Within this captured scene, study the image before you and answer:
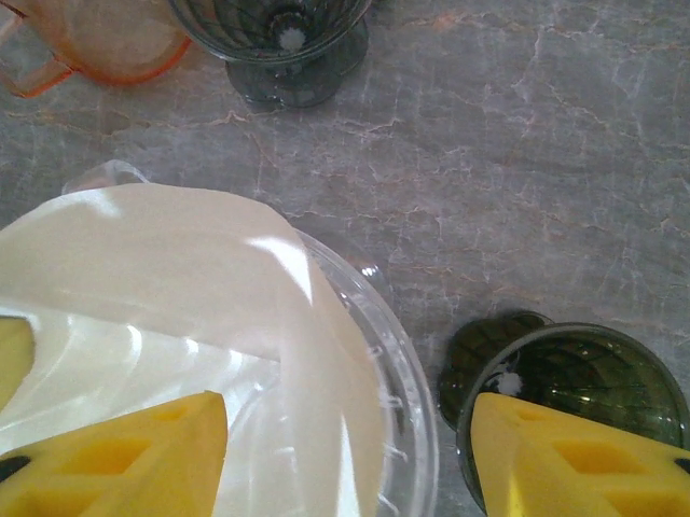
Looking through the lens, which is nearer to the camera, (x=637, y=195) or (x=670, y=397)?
(x=670, y=397)

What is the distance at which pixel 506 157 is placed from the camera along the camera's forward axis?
272mm

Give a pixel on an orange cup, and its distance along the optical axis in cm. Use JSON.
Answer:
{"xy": [108, 38], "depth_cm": 27.6}

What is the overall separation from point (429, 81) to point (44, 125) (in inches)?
10.08

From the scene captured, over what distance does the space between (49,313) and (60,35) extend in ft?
0.876

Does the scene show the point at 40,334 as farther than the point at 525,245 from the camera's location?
No

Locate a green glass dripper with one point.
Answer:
(582,372)

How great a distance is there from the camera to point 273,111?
275 mm

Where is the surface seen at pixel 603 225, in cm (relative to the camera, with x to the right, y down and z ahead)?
(16.5, -1.9, 27.1)

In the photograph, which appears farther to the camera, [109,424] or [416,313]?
[416,313]

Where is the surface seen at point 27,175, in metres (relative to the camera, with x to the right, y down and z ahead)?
(-0.214, -0.053, 0.277)

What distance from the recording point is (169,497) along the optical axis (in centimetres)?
6.6

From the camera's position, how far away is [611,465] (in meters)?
0.069

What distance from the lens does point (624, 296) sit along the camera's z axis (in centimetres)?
27.1

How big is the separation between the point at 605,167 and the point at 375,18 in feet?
0.584

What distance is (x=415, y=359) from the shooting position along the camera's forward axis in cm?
27.0

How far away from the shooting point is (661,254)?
270 mm

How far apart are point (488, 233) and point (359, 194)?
0.287 ft

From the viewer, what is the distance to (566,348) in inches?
8.47

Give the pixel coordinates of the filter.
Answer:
(162, 259)
